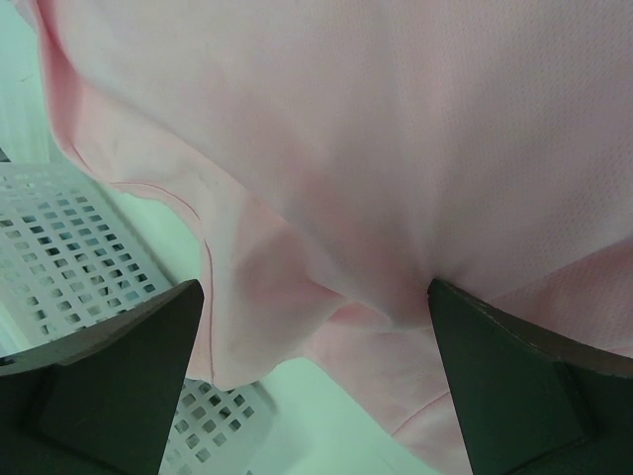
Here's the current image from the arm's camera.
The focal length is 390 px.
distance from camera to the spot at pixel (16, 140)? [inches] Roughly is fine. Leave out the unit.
17
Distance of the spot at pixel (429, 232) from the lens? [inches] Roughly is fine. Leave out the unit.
5
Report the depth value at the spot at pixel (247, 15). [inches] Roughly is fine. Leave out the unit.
6
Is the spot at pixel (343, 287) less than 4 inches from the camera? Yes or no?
no
